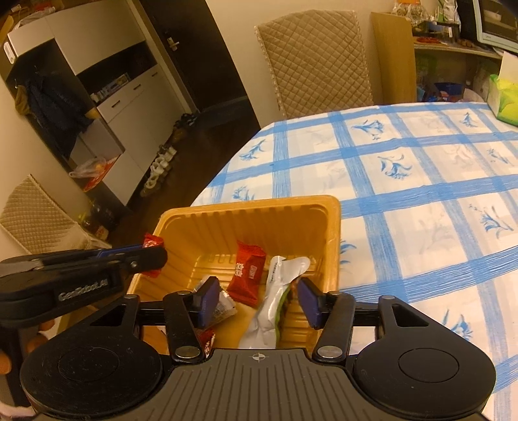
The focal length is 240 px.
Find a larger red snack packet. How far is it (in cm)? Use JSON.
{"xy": [243, 287], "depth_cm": 24.2}
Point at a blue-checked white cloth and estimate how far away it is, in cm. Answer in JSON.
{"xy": [423, 180], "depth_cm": 27.2}
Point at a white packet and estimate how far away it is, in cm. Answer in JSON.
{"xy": [259, 335], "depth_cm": 21.0}
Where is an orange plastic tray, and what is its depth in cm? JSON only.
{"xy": [200, 237], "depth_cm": 30.0}
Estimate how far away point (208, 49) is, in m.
2.22
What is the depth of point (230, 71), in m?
2.41
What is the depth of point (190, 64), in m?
2.40
